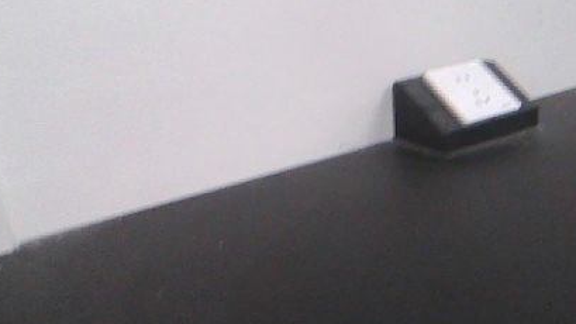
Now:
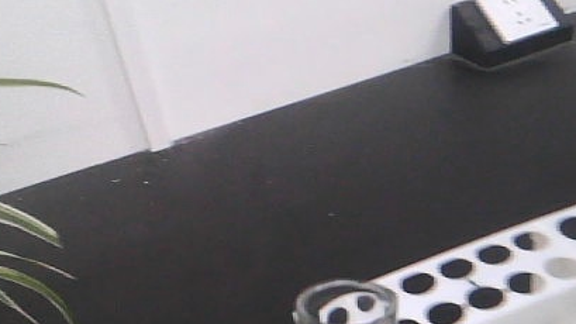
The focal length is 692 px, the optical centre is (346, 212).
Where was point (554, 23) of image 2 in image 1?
[517, 104]
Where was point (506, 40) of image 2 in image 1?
[464, 121]
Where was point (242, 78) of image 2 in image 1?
[124, 158]
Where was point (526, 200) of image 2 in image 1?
[548, 317]
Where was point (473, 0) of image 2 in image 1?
[421, 77]
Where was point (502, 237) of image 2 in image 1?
out of view
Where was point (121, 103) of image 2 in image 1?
out of view
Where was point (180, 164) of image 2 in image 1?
[22, 275]
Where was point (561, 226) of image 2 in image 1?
out of view
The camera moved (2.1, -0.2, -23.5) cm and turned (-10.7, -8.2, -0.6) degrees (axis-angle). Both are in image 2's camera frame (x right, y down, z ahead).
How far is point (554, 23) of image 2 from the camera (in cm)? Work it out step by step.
In image 1: (517, 104)
Lens distortion: small
Without the rotation = (517, 104) rotated by (10.7, 8.2, 0.6) degrees = (641, -41)
Parallax in x = 641 - 554 = 87 px
Pixels from centre = 641 - 346 = 295 px
Depth = (focal length * move right - pixels from centre * move ahead) / parallax = (692 * 2.1 - 295 * (-23.5)) / 87 = (1453.2 - (-6932.5)) / 87 = 8385.7 / 87 = 96.4 cm
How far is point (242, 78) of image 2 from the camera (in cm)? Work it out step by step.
In image 1: (124, 158)
Lens distortion: small
Without the rotation = (124, 158) rotated by (10.7, 8.2, 0.6) degrees = (225, 27)
Parallax in y = 27 - 78 = -51 px
Pixels from centre = 27 - 212 = -185 px
Depth = (focal length * move down - pixels from centre * move ahead) / parallax = (692 * (-0.2) - (-185) * (-23.5)) / (-51) = (-138.4 - 4347.5) / (-51) = -4485.9 / (-51) = 88.0 cm
